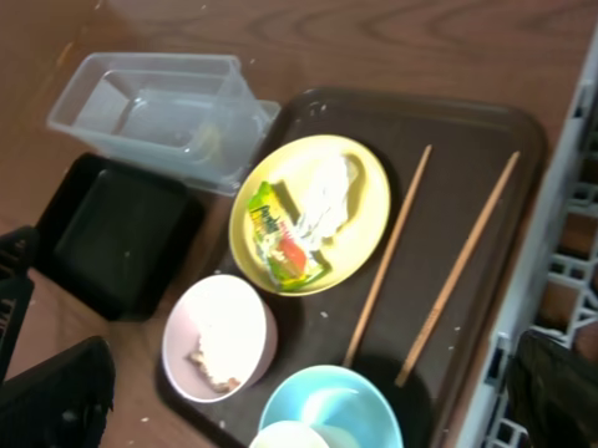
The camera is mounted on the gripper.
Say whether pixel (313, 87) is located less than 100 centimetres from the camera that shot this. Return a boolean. true
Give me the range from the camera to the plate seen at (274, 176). 48.5 centimetres
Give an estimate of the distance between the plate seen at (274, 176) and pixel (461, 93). 22.5 centimetres
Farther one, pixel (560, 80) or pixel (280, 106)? pixel (280, 106)
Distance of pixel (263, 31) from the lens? 61.3 centimetres
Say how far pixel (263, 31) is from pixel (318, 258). 39.0 centimetres
